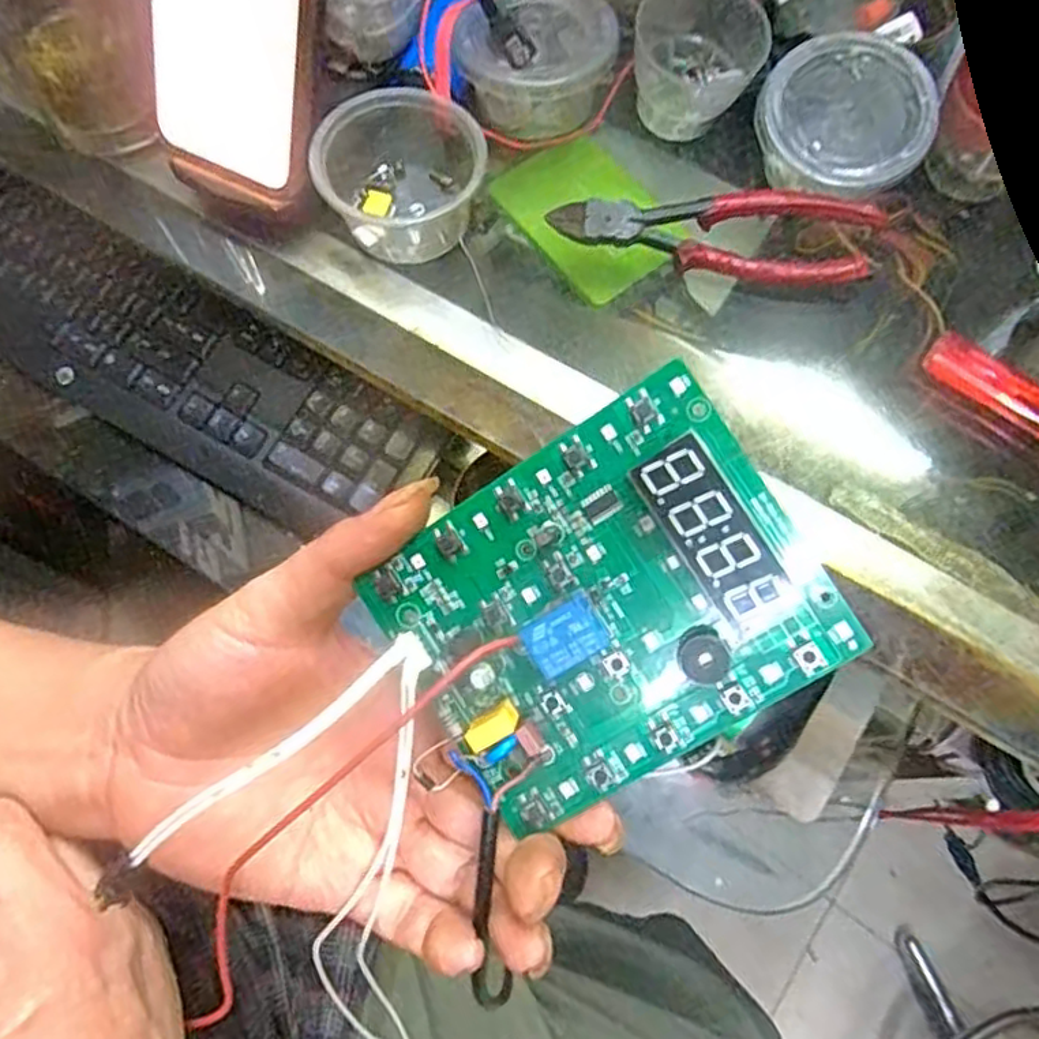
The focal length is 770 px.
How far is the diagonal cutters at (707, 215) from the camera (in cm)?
36.6
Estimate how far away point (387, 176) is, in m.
0.340
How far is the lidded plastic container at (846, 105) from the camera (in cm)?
37.2
